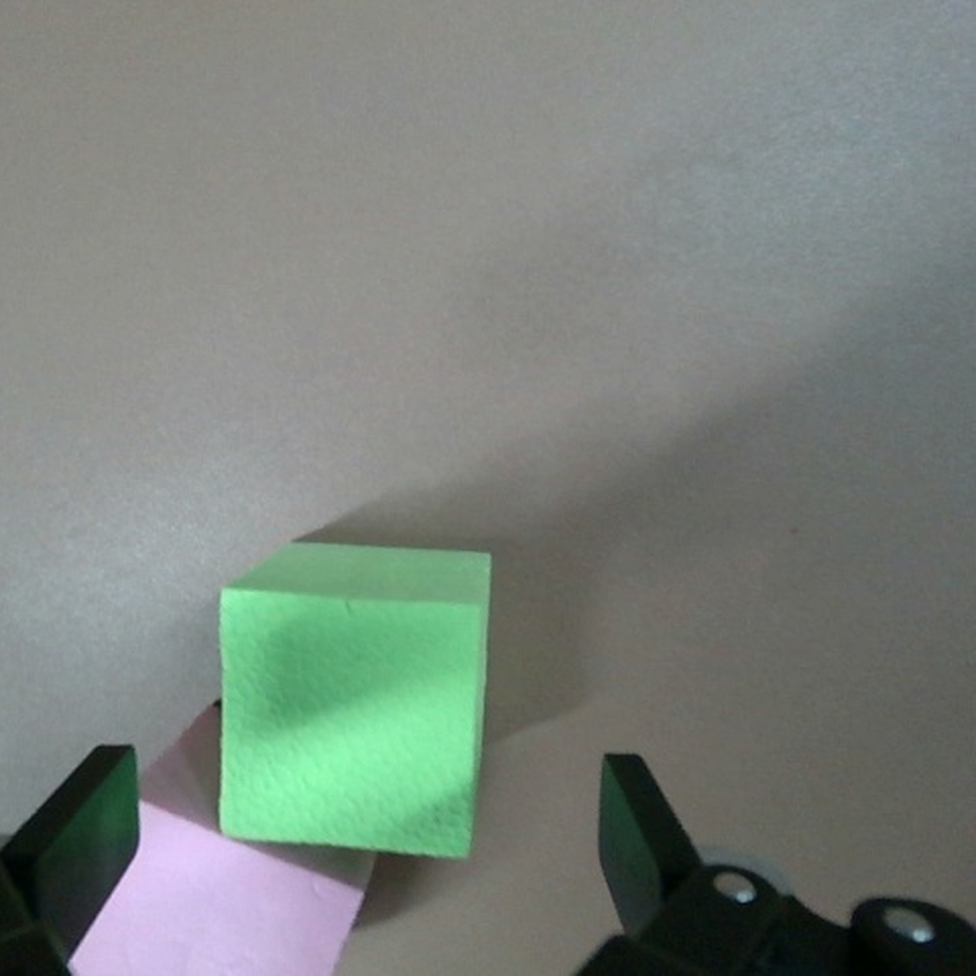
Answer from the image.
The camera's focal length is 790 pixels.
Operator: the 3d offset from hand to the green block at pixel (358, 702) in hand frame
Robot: 0.3 cm to the left, then 1.4 cm up, then 1.6 cm forward
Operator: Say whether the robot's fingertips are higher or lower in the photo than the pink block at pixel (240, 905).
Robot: higher
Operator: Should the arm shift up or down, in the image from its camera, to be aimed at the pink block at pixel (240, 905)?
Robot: down
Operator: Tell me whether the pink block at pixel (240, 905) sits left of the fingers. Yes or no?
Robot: yes
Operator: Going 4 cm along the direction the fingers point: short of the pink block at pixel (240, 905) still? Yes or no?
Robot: no
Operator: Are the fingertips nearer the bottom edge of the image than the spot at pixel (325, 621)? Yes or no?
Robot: yes
